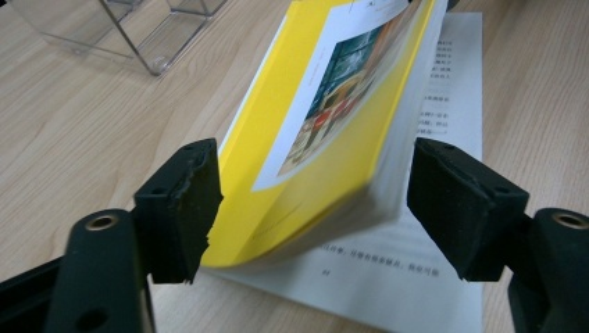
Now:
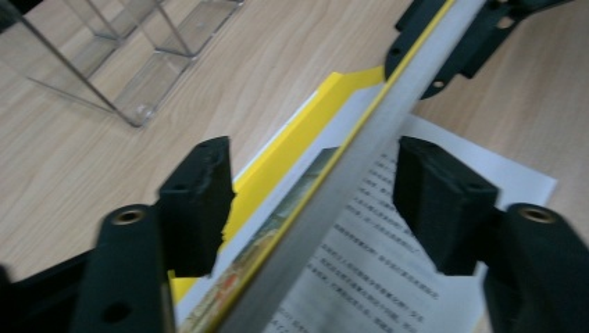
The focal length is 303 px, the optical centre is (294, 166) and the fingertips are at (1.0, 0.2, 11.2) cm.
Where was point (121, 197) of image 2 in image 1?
[138, 138]
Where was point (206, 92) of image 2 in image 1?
[222, 46]
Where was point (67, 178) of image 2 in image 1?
[81, 123]
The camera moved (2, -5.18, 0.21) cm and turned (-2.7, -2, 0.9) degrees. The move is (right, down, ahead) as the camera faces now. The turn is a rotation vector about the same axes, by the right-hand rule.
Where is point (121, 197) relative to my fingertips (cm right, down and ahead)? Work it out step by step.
In image 1: (138, 138)
Lens distortion: small
With the camera's turn undone = (138, 138) rotated by (2.7, 2, -0.9) degrees = (150, 126)
Disparity in y = 126 - 197 = -71 px
Pixels from centre = 126 - 166 = -40 px
Depth = (focal length · move down - pixels from centre · move ahead) / disparity = (303 · (-5.18) - (-40) · 0.21) / (-71) = (-1569.54 - (-8.4)) / (-71) = -1561.14 / (-71) = 22.0 cm
Right of the camera = (x - centre x) · depth / focal length = (121 - 294) · 22.0 / 303 = -12.6 cm
Down from the camera = (y - centre y) · depth / focal length = (197 - 166) · 22.0 / 303 = 2.3 cm
Offset = (right, down, depth) - fingertips = (-12.6, 2.3, 22.0) - (1.0, 0.2, 11.2) = (-13.6, 2.1, 10.8) cm
Between the fingers? no
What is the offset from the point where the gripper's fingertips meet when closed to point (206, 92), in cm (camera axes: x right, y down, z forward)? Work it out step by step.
In image 1: (222, 46)
Lens distortion: small
With the camera's turn undone = (222, 46) rotated by (2.7, 2, -0.9) degrees = (230, 31)
Disparity in y = 31 - 92 = -61 px
Pixels from centre = 31 - 166 = -135 px
Depth = (focal length · move down - pixels from centre · move ahead) / disparity = (303 · (-5.18) - (-135) · 0.21) / (-61) = (-1569.54 - (-28.35)) / (-61) = -1541.19 / (-61) = 25.3 cm
Right of the camera = (x - centre x) · depth / focal length = (206 - 294) · 25.3 / 303 = -7.3 cm
Down from the camera = (y - centre y) · depth / focal length = (92 - 166) · 25.3 / 303 = -6.2 cm
Offset = (right, down, depth) - fingertips = (-7.3, -6.2, 25.3) - (1.0, 0.2, 11.2) = (-8.3, -6.4, 14.1) cm
Between the fingers? no
